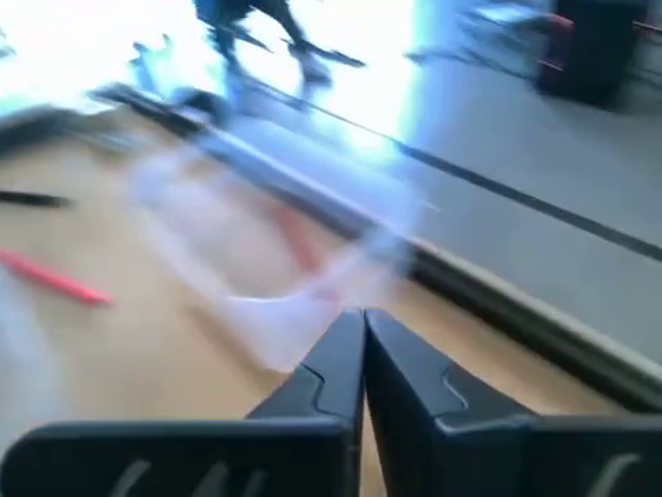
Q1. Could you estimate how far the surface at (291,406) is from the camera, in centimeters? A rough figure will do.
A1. 6 centimeters

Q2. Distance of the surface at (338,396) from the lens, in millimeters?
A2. 64 millimeters

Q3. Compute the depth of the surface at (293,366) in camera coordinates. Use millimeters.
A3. 299 millimeters

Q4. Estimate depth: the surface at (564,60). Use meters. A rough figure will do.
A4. 2.19 meters

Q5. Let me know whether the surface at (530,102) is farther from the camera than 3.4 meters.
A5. no

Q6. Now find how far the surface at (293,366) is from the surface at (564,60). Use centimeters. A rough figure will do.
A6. 243 centimeters

